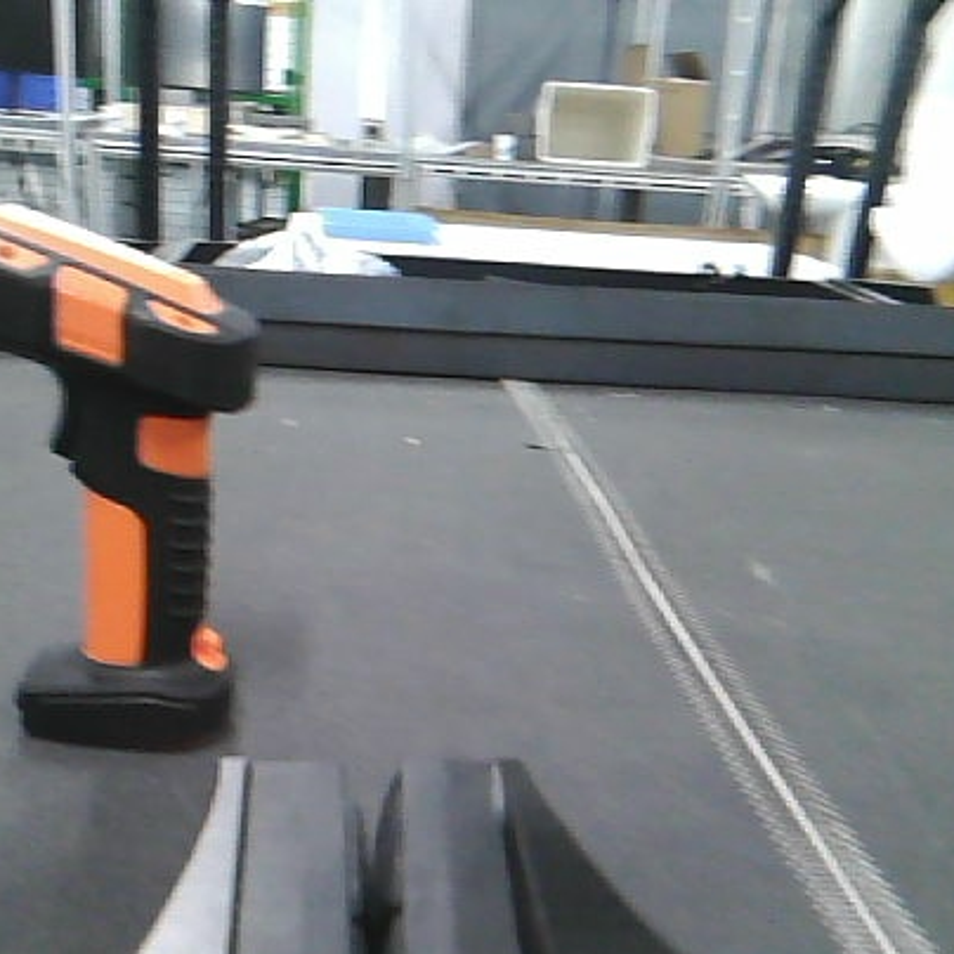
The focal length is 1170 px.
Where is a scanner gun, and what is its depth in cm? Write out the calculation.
Location: (109, 473)
Edges: (101, 237), (101, 745)
Size in pixels = 745 - 237 = 508 px
Actual size ≈ 18.0 cm
Distance from the camera = focal length × actual size / size in pixels = 1170 × 18.0 / 508 = 41.5 cm
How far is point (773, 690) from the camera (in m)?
0.510
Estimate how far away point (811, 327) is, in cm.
100.8
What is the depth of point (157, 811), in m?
0.392
